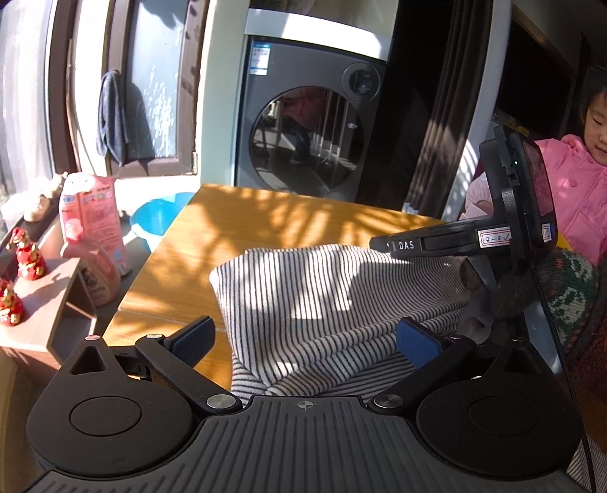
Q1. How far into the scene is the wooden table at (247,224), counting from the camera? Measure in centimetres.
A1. Its depth is about 34.4 cm.

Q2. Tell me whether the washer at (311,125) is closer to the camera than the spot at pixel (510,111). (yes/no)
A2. yes

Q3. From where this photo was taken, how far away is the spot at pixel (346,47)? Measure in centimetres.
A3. Approximately 98.4 cm.

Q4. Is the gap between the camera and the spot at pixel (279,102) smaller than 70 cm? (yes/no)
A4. no

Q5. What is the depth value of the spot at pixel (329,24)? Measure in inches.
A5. That's 35.7 in.

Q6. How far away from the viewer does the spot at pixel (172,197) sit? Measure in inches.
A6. Depth: 43.4 in.

